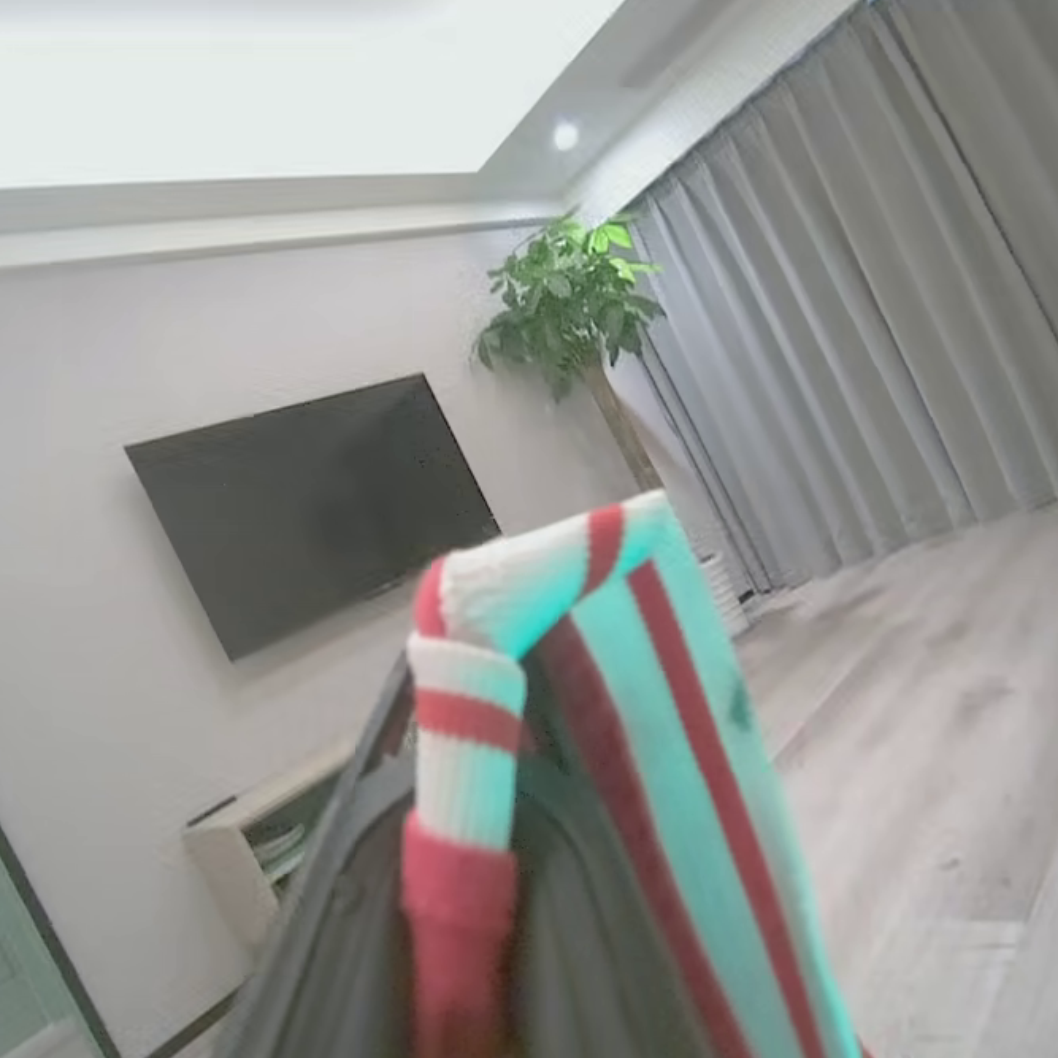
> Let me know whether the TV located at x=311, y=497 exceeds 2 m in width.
No
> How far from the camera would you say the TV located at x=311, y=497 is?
266.8 cm
